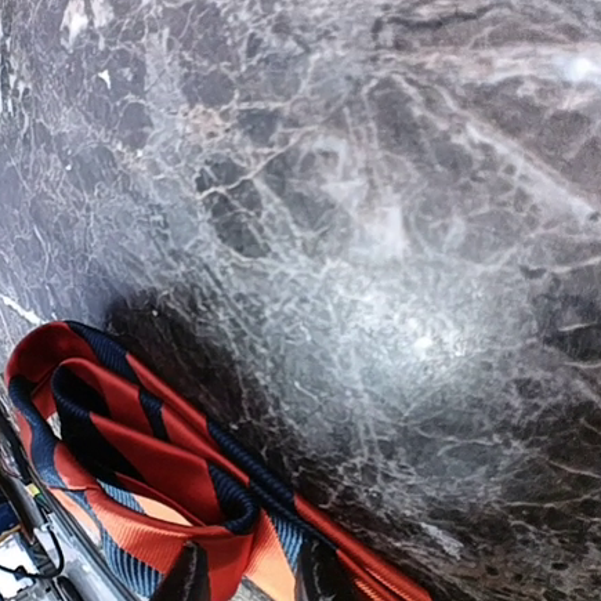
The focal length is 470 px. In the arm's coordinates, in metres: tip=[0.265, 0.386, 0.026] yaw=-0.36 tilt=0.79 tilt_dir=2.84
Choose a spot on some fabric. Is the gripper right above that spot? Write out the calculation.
Fabric: pixel (140, 466)
Where the gripper would land: (252, 563)
Offset right in the picture ~ -0.034 m
Offset up in the picture ~ 0.009 m
Picture right, in the arm's axes = (cos(yaw), sin(yaw)) = (cos(-0.36), sin(-0.36)) = (0.936, -0.352)
Picture up, in the arm's axes = (-sin(yaw), cos(yaw)) = (0.352, 0.936)
Move = offset right * picture right + offset up * picture up = -0.034 * (0.936, -0.352) + 0.009 * (0.352, 0.936) = (-0.029, 0.020) m
Goal = tip + move = (0.265, 0.386) + (-0.029, 0.020) = (0.236, 0.406) m
Distance to move = sqrt((-0.029)**2 + 0.020**2) = 0.035 m
Lined up (within 0.02 m)? 0.035 >= 0.02, so no
